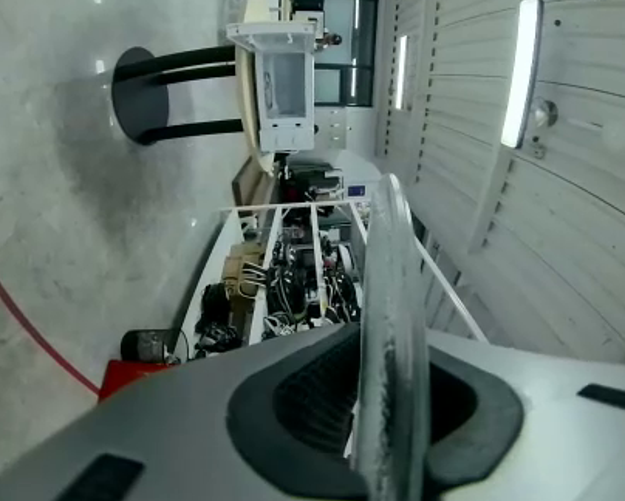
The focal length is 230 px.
Which is nearer to us in this shot, the point at (444, 48) or the point at (245, 291)?
The point at (245, 291).

Which is nearer to us in this shot, the point at (328, 183) or the point at (246, 27)?
The point at (246, 27).

Which is nearer to us in this shot, the point at (246, 30) or the point at (273, 248)?
The point at (246, 30).

What is the distance between the camera and the point at (523, 320)? Give it in cm. Roughly is fine.
About 182 centimeters.

Estimate the real-world distance between the point at (246, 30) and the point at (523, 320). Give it in cm. Roughly is fine.
About 306 centimeters.

distance the point at (245, 291) and the point at (273, 248)
Give it in cm. Roughly is fine.
About 51 centimeters.

